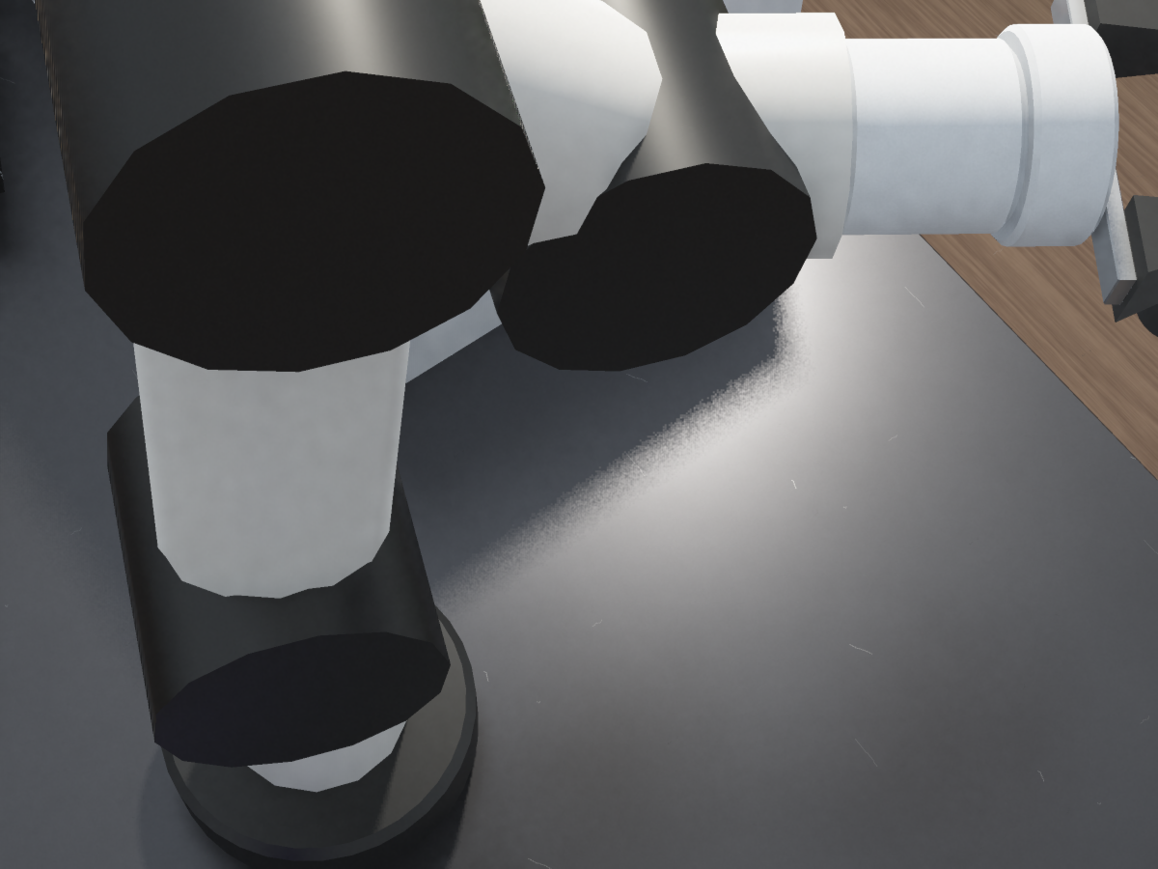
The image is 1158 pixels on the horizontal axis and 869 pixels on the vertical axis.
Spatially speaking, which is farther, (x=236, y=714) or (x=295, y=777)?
(x=295, y=777)

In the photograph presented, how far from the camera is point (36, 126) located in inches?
36.10

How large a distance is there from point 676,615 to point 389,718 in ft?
0.662

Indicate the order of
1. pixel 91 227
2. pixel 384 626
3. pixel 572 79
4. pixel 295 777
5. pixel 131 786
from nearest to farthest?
pixel 91 227 < pixel 572 79 < pixel 384 626 < pixel 295 777 < pixel 131 786

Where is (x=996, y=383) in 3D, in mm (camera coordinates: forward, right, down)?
(844, 204, -25)

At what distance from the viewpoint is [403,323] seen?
408 mm

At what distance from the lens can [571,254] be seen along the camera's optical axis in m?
0.498

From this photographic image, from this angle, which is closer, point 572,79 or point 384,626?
point 572,79

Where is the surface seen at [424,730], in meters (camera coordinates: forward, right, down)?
(0.713, -0.064, 0.122)

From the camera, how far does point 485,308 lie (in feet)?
2.745

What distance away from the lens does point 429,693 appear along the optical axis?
0.603m

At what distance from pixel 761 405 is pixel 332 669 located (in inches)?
13.13

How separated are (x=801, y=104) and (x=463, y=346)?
1.194 ft

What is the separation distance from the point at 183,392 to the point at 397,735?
28.5 cm

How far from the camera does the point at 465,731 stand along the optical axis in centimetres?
71.5

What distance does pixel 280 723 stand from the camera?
58.9 cm

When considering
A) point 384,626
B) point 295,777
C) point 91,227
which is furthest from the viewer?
point 295,777

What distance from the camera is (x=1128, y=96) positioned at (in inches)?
76.70

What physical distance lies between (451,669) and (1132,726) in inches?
11.74

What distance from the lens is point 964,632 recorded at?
777 mm

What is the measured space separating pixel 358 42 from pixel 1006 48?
0.869ft

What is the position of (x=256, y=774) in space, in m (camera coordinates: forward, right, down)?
(0.703, -0.131, 0.138)

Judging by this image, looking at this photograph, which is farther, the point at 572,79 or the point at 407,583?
the point at 407,583
